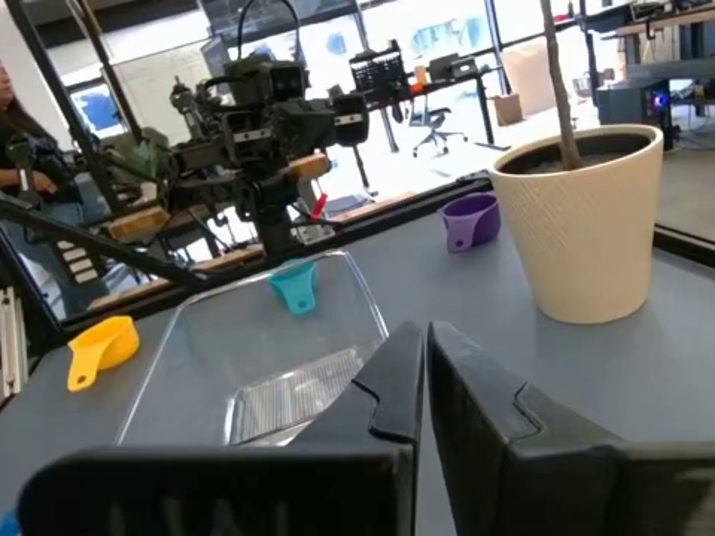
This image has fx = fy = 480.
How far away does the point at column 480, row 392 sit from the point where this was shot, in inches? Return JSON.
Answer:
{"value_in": 2.8}
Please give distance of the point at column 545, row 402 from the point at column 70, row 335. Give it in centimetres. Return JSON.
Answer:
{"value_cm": 85.6}
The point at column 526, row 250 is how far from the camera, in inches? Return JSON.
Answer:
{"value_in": 14.9}
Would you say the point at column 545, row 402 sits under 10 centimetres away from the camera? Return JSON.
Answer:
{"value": true}
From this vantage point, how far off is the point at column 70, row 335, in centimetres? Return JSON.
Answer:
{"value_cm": 77.9}
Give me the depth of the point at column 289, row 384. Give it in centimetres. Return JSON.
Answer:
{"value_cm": 43.7}
